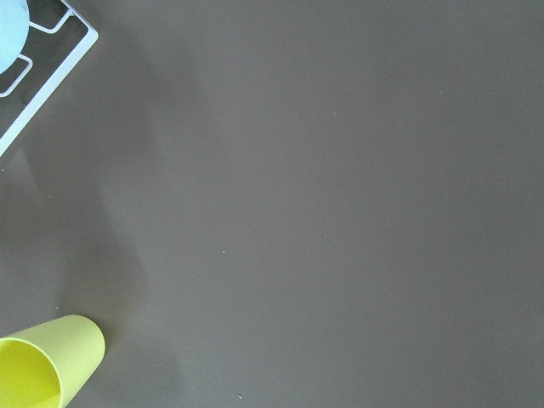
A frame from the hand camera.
Query: distance from camera to pixel (x=308, y=121) (cm)? Tell me briefly.
Result: Pixel (x=308, y=121) sits about 33.4 cm away.
Query: What's the distance to pixel (x=59, y=370) from the camera position (cm)? Tell me briefly.
Result: Its depth is about 28.8 cm.
Query: Distance, pixel (x=371, y=149) to pixel (x=497, y=218) (cm)? Tell me briefly.
Result: 11.8 cm or so.
